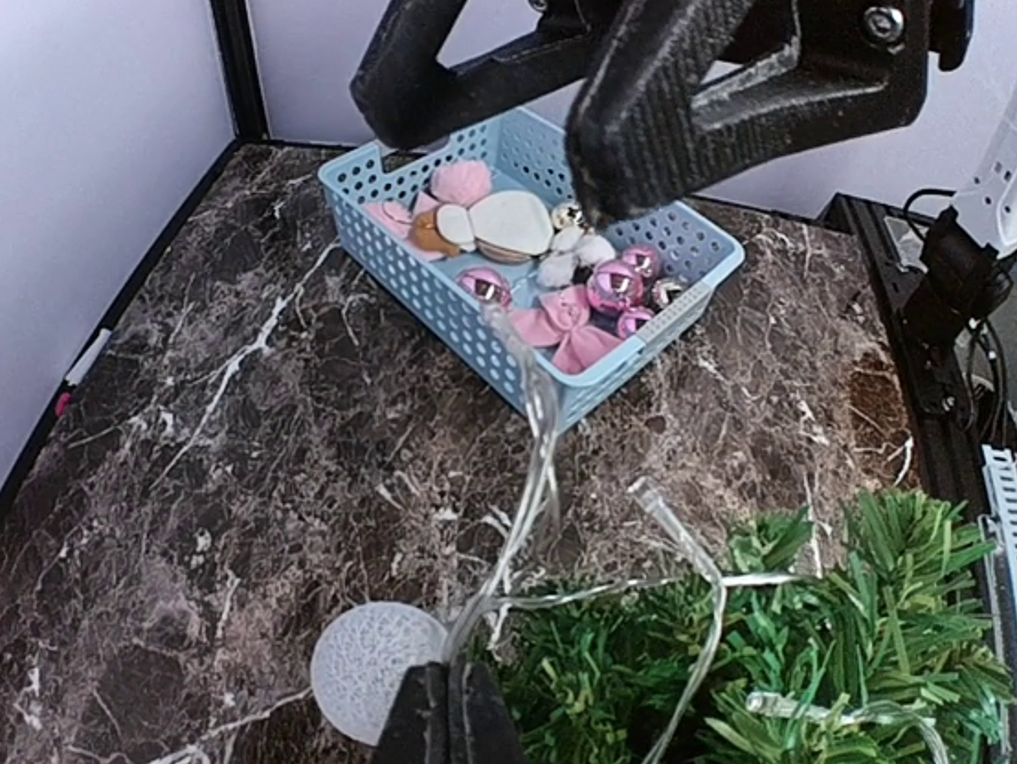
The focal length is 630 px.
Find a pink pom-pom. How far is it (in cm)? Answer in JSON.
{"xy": [459, 182], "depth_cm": 56.2}
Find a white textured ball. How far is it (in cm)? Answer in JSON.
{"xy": [366, 651], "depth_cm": 18.2}
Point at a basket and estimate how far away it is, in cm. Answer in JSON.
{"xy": [520, 146], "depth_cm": 58.6}
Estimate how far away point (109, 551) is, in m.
0.383
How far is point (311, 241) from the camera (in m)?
0.574
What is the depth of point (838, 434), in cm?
43.1
